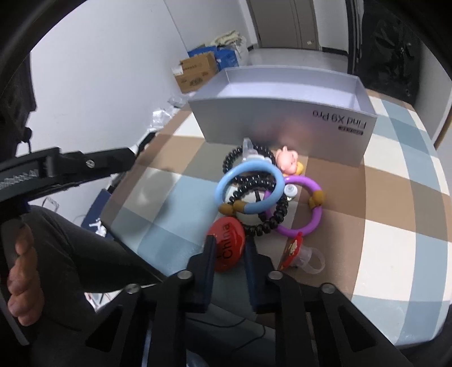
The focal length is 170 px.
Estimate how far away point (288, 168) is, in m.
0.135
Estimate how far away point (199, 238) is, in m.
0.137
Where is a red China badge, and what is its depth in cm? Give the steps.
Location: (226, 244)
Edges: (222, 216), (233, 266)
Span in the image = √((233 - 222)² + (266 - 216)²) = 51 px
True span ≈ 3.5 cm
Distance = focal length · true span / span in the image = 170 · 3.5 / 51 = 11.7 cm
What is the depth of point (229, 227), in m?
0.114
